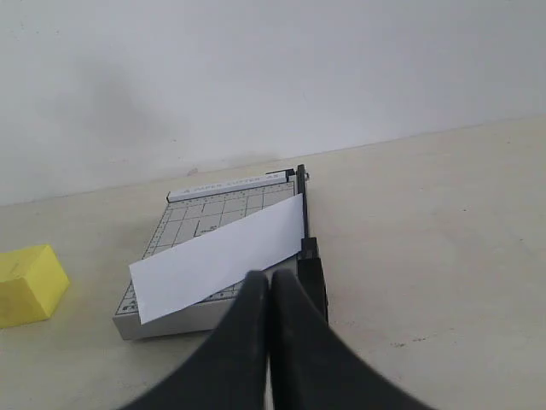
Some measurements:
Camera's view: is leftward or rightward the way to push the handle so it ends up touching the cube at (30, 283)?
[A] rightward
[B] leftward
B

In the image, which direction should the handle be nudged to increase its distance from the cube at (30, 283), right or left?
[A] right
[B] left
A

